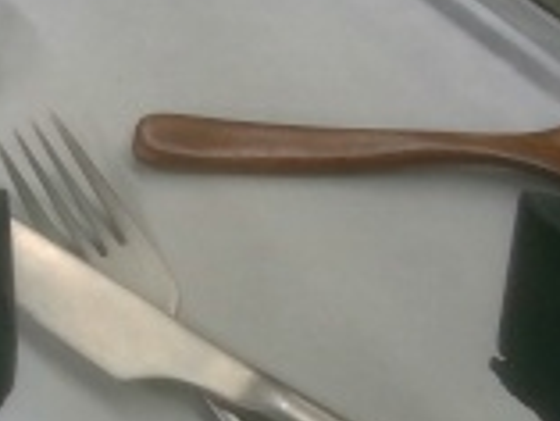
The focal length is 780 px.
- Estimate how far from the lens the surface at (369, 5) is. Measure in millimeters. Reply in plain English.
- The z-distance from the camera to the surface at (369, 5) is 248mm.
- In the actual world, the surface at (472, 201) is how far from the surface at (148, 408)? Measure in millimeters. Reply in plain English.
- The direct distance between the surface at (472, 201) and the surface at (148, 408) works out to 103mm.
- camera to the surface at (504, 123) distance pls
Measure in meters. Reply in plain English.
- The z-distance from the camera to the surface at (504, 123) is 0.231m.
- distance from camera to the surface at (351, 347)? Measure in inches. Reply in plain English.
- Along the camera's viewing axis, the surface at (351, 347) is 7.8in out.
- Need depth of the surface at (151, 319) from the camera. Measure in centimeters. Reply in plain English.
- The depth of the surface at (151, 319) is 18.6cm.
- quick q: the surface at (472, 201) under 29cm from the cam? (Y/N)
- Y.
